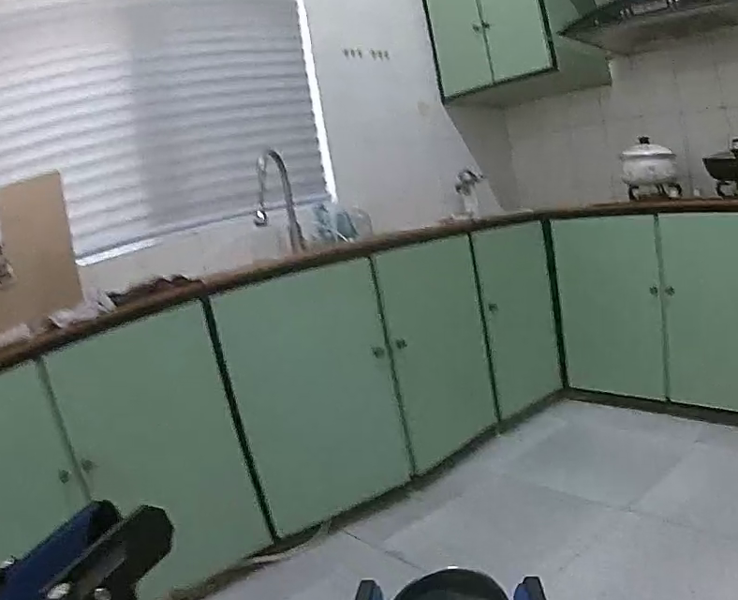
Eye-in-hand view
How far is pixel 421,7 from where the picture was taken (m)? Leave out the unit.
2.53

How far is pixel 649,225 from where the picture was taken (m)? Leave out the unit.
1.81

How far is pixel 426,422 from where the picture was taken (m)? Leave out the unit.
1.75

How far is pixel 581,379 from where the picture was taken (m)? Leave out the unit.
2.18

